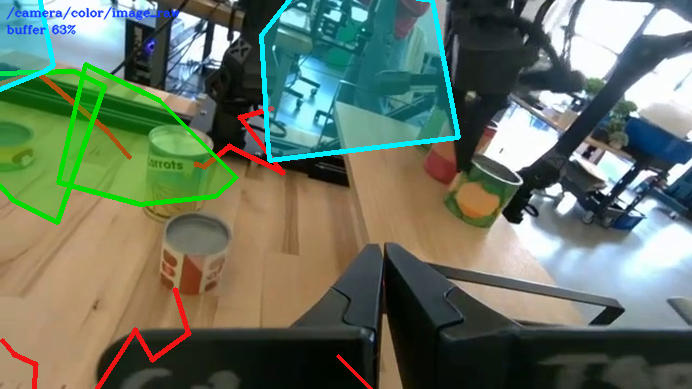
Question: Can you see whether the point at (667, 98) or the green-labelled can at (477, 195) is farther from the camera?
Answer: point at (667, 98)

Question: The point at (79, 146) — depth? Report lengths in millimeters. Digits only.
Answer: 473

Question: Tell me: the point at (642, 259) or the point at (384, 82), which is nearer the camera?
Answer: point at (384, 82)

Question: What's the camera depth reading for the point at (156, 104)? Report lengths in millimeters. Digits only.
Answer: 634

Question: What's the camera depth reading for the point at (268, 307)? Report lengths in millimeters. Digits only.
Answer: 374

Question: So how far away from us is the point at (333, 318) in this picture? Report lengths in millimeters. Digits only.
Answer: 62

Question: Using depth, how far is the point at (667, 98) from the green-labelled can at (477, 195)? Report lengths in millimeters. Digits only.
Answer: 3071

